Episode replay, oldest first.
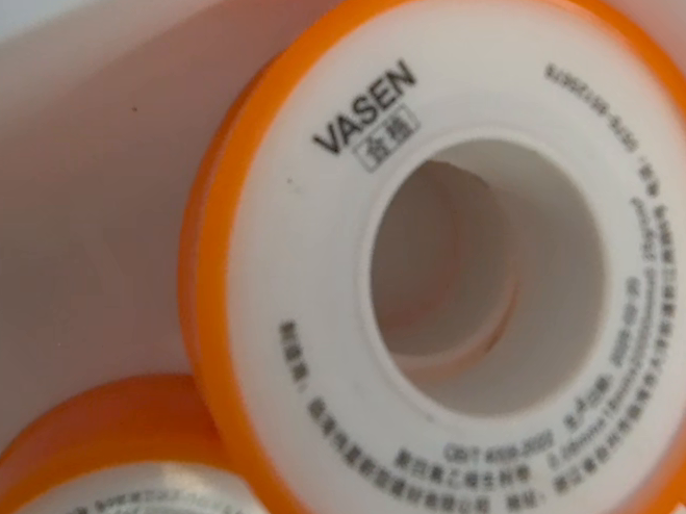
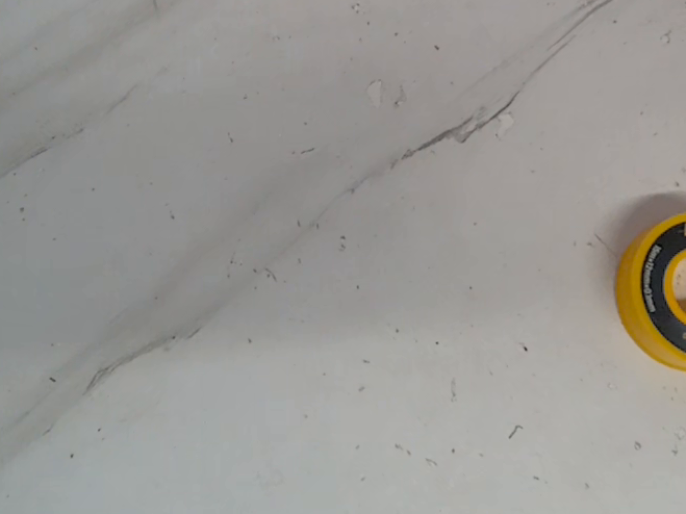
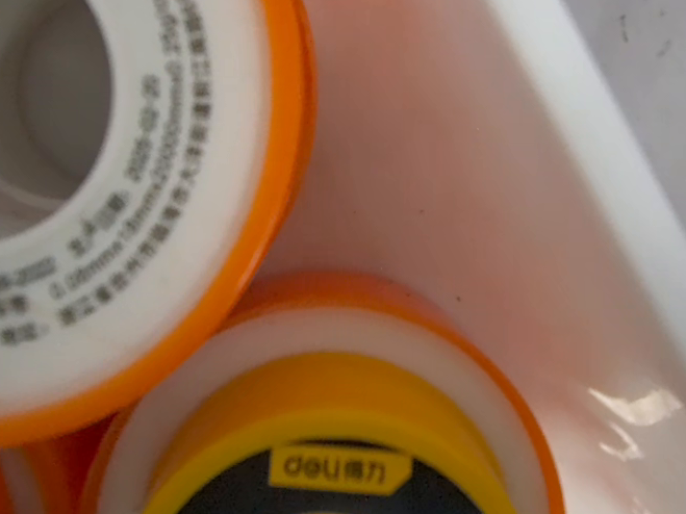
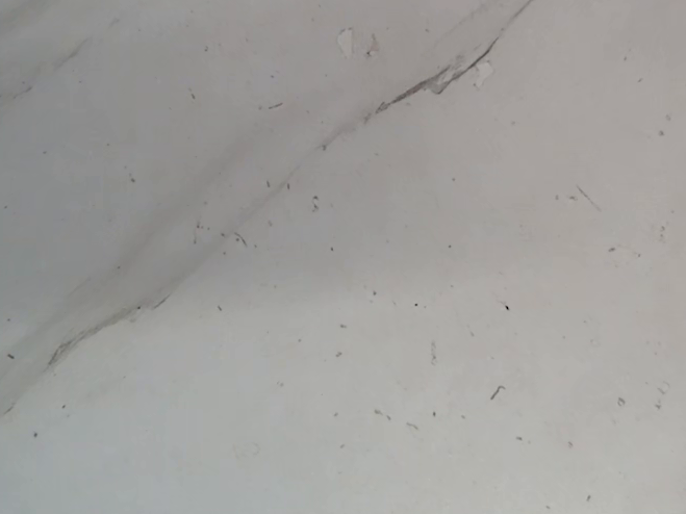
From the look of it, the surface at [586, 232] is 266 mm from the camera.
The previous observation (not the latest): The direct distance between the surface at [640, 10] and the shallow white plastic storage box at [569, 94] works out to 78 mm.
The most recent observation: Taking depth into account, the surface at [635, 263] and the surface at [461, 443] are 91 mm apart.
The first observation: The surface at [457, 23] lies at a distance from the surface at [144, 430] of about 75 mm.
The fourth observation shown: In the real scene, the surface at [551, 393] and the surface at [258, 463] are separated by 111 mm, point to point.
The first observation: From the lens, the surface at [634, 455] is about 91 mm away.
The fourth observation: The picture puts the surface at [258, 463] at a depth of 267 mm.
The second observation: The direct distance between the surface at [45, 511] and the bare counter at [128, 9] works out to 199 mm.
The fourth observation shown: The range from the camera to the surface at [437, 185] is 270 mm.
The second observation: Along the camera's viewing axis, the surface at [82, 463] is 285 mm out.
